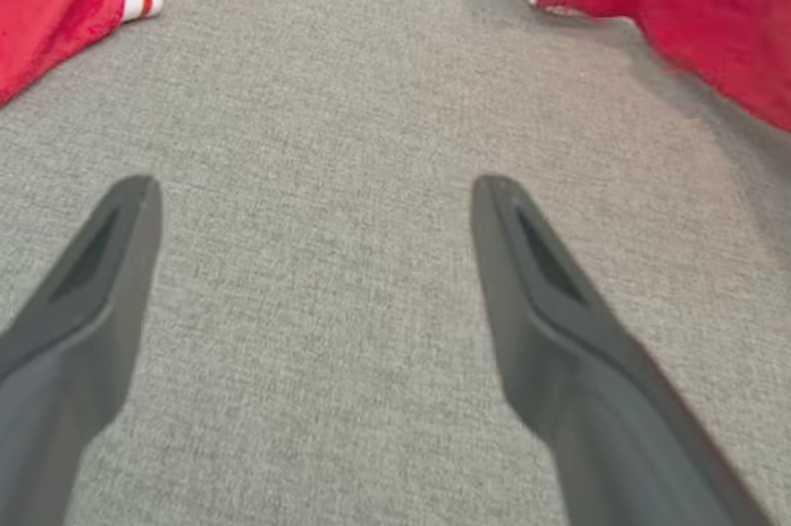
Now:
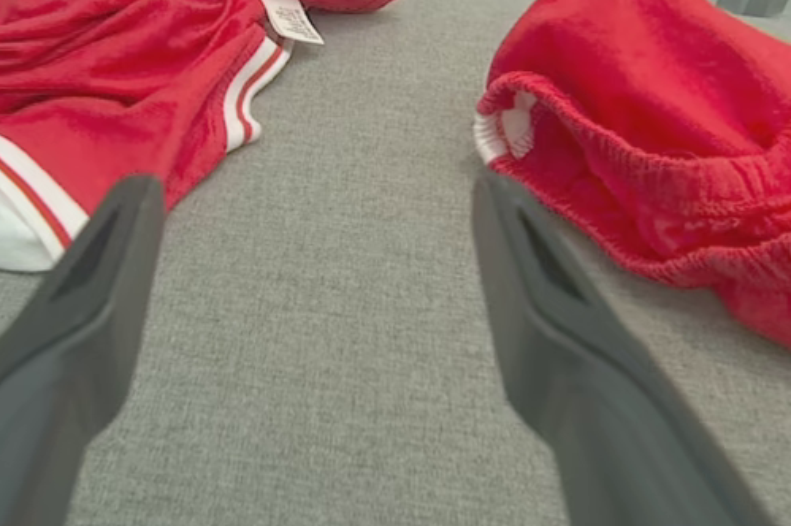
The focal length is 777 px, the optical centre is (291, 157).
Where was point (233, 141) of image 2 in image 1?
[131, 11]
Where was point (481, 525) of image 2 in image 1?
[296, 394]
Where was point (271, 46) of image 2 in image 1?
out of view
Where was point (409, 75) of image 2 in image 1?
out of view
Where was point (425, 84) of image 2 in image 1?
out of view
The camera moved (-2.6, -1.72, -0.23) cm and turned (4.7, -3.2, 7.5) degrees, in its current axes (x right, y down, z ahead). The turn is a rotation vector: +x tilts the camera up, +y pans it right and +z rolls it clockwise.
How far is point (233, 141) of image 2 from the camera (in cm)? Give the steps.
In image 1: (131, 11)
Lens distortion: small
With the camera's turn undone = (131, 11) rotated by (-4.7, 3.2, -7.5) degrees = (164, 96)
Parallax in x = 164 - 233 = -69 px
Pixels from centre = 164 - 291 = -127 px
Depth = (focal length * move right - pixels from centre * move ahead) / parallax = (777 * (-2.6) - (-127) * (-0.23)) / (-69) = (-2020.2 - 29.21) / (-69) = -2049.41 / (-69) = 29.7 cm
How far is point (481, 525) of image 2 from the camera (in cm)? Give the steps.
In image 1: (296, 394)
Lens distortion: small
With the camera's turn undone = (296, 394) rotated by (-4.7, 3.2, -7.5) degrees = (376, 461)
Parallax in x = 376 - 481 = -105 px
Pixels from centre = 376 - 291 = 85 px
Depth = (focal length * move right - pixels from centre * move ahead) / parallax = (777 * (-2.6) - 85 * (-0.23)) / (-105) = (-2020.2 - (-19.55)) / (-105) = -2000.65 / (-105) = 19.1 cm
